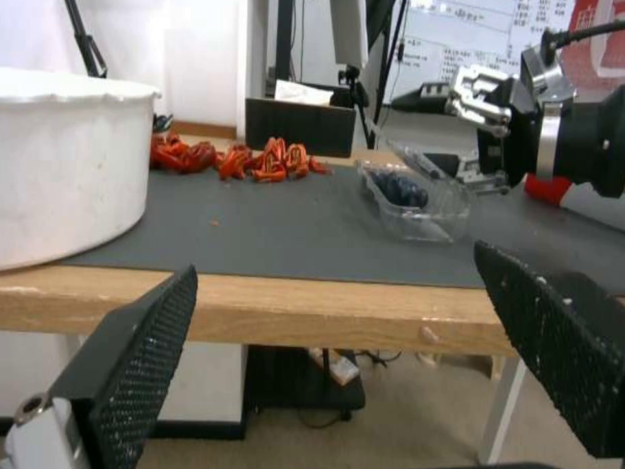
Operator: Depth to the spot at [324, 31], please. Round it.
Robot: about 253 centimeters
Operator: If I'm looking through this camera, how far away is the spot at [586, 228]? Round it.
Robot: about 44 centimeters
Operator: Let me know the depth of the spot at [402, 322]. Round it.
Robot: about 22 centimeters
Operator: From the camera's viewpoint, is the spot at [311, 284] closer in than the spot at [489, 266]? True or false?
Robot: false
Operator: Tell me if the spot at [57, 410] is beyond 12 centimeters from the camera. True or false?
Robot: false
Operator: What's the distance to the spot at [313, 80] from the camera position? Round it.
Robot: about 268 centimeters
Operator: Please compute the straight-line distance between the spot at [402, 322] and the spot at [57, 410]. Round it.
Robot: about 19 centimeters
